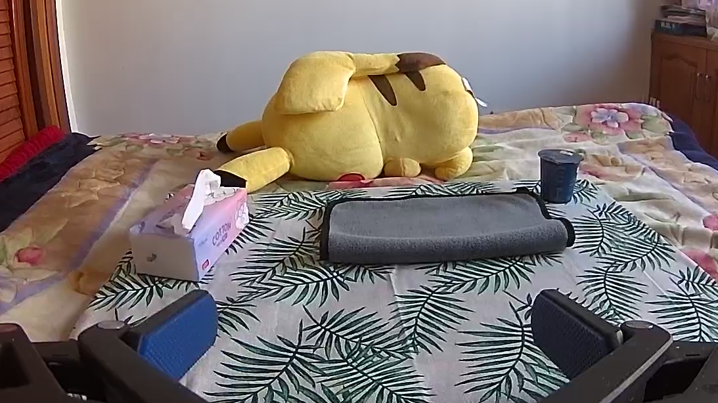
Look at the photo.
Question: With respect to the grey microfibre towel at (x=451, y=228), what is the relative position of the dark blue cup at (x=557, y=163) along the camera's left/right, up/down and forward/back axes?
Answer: 16.1cm to the right, 8.1cm up, 7.2cm forward

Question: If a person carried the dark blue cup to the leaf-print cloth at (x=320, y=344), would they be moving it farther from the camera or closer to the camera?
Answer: Closer

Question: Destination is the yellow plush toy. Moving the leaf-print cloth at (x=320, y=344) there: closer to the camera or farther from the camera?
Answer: Farther

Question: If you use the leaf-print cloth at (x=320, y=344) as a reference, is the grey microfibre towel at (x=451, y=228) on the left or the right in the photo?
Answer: Right

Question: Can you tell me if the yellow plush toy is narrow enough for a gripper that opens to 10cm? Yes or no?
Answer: No

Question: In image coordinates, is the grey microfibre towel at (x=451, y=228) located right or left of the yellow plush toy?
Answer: Right

